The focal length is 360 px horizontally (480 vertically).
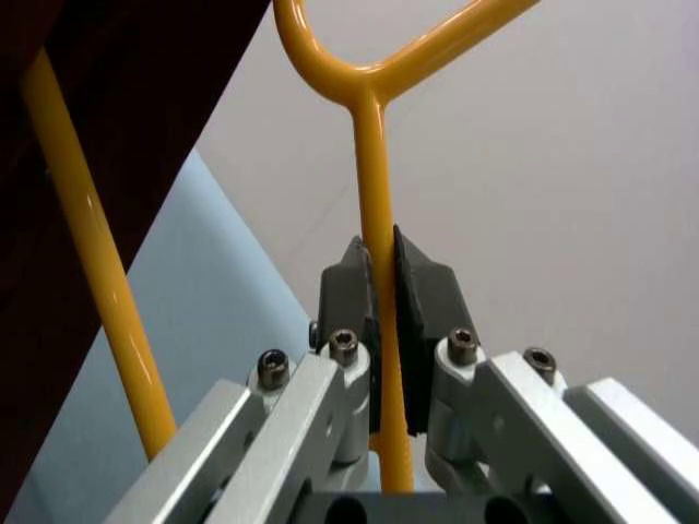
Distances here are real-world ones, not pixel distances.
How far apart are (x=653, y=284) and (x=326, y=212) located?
535 mm

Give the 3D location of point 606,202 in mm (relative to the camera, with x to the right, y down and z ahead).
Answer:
(429, -76, 578)

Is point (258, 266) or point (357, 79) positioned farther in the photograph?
point (258, 266)

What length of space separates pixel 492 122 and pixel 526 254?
0.605 feet

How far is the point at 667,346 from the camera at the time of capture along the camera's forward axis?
21.00 inches

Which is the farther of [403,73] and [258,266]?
[258,266]

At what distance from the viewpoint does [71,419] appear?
51.4 centimetres

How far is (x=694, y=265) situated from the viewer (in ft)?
1.798

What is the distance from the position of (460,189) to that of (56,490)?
2.310 feet

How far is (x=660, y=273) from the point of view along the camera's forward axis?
0.551 metres

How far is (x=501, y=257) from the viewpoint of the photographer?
23.05 inches

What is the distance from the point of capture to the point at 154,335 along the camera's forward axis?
0.533 meters

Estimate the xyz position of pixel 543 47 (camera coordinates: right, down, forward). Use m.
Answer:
(0.353, -0.291, 0.628)

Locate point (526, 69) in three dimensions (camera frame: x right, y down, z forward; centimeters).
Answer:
(32.3, -26.1, 62.8)

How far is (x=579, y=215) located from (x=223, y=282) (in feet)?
1.913

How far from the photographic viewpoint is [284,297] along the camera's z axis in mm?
582

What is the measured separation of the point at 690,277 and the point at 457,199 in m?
0.365

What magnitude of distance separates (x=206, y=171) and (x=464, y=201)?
0.459 m

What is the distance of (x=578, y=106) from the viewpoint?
23.92 inches

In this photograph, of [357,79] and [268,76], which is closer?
[357,79]

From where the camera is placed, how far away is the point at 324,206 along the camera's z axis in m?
0.644
